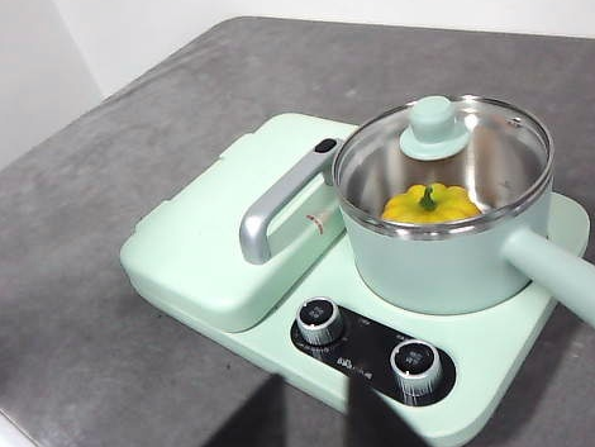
I'm curious how long the lid @ (500, 147) is. Reply in plain English.
Answer:
It measures roughly 152 millimeters.
Need depth of the lid @ (500, 147) from the camera. Reply in plain English.
Answer:
The camera is 424 millimeters from the lid @ (500, 147).
